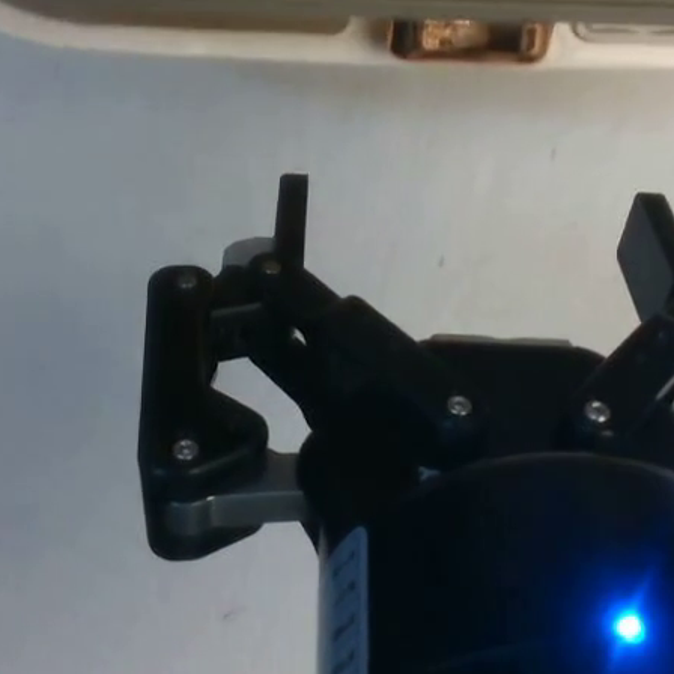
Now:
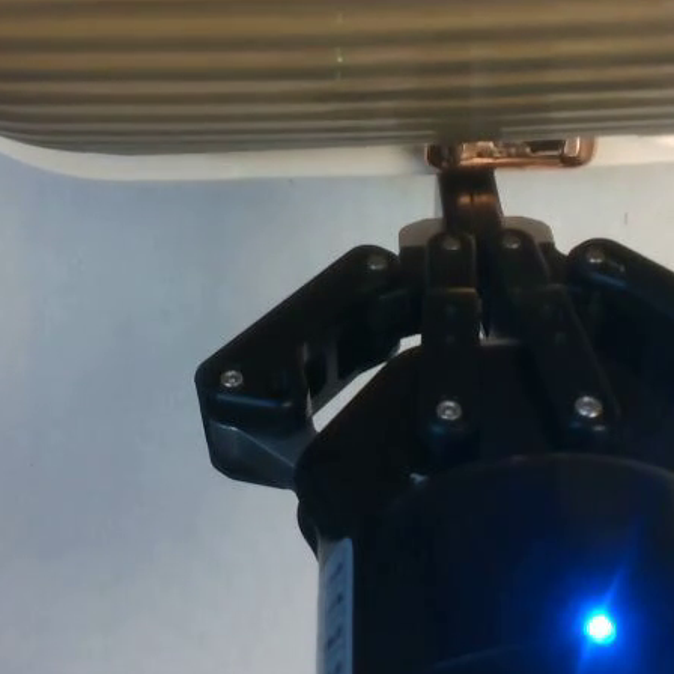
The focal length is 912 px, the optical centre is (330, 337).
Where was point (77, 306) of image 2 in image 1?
[6, 211]
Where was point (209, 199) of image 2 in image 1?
[150, 107]
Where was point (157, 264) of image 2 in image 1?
[92, 171]
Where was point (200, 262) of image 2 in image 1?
[137, 172]
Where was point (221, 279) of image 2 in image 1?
[158, 191]
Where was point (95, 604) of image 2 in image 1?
[8, 524]
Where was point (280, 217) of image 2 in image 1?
[221, 130]
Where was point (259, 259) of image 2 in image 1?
[198, 173]
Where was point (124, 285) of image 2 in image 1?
[56, 192]
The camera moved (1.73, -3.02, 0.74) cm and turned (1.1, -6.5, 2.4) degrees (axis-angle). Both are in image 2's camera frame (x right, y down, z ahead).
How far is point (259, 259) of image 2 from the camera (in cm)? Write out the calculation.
Same point in image 1: (198, 173)
Lens distortion: small
Without the rotation = (198, 173) rotated by (-1.1, 6.5, -2.4) degrees = (296, 196)
Parallax in y = 196 − 259 = -63 px
Pixels from centre = 196 − 337 = -141 px
Depth = (focal length × move down − pixels from centre × move ahead) ÷ parallax = (912 × (-3.02) − (-141) × 0.74) ÷ (-63) = (-2754.24 − (-104.34)) ÷ (-63) = -2649.9 ÷ (-63) = 42.1 cm
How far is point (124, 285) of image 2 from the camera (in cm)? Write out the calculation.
Same point in image 1: (56, 192)
Lens distortion: small
Without the rotation = (56, 192) rotated by (-1.1, 6.5, -2.4) degrees = (161, 223)
Parallax in y = 223 − 285 = -62 px
Pixels from centre = 223 − 337 = -114 px
Depth = (focal length × move down − pixels from centre × move ahead) ÷ parallax = (912 × (-3.02) − (-114) × 0.74) ÷ (-62) = (-2754.24 − (-84.36)) ÷ (-62) = -2669.88 ÷ (-62) = 43.1 cm
